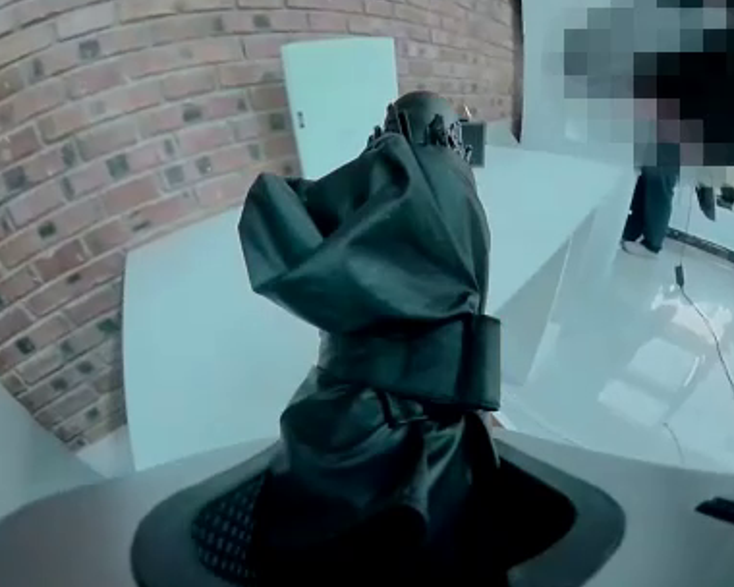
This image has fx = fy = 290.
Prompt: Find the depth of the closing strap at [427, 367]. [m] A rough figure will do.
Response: 0.09 m

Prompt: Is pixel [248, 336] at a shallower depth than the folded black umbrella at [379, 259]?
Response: no

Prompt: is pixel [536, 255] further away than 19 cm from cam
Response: yes

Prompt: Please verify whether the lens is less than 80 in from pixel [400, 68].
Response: yes

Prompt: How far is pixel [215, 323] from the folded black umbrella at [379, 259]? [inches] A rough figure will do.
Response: 11 in

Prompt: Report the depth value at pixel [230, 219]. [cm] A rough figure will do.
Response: 58 cm

